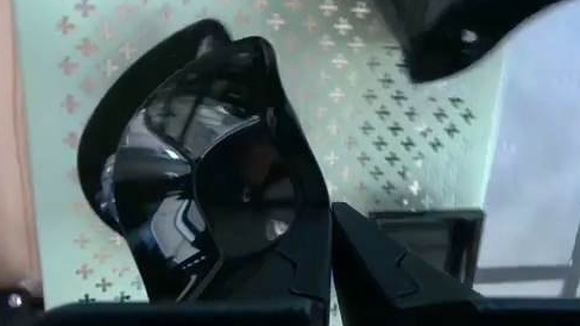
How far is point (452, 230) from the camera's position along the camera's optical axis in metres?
0.20

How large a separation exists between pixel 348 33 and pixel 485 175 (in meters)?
0.11

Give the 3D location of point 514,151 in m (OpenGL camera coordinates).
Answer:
(0.832, 0.042, -1.413)

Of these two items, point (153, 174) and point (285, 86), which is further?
point (285, 86)

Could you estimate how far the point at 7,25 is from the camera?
28.2 cm

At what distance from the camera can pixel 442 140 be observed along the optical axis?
20.5 centimetres

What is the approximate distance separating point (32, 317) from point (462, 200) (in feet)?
1.14

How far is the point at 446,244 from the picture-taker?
0.20 metres

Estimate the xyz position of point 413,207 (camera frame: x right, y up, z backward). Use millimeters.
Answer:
(68, -24, -212)

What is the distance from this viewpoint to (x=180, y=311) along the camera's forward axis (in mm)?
36

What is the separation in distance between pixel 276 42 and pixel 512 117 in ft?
4.77

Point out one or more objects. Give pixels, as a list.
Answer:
- shiny black wavy dish (195, 193)

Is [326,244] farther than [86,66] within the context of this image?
No

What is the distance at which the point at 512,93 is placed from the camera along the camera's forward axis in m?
1.35

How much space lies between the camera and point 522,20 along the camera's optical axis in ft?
0.52

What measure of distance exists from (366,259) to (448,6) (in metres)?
0.14

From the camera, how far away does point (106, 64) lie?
166 mm

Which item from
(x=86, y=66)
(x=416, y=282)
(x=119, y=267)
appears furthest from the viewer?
(x=119, y=267)
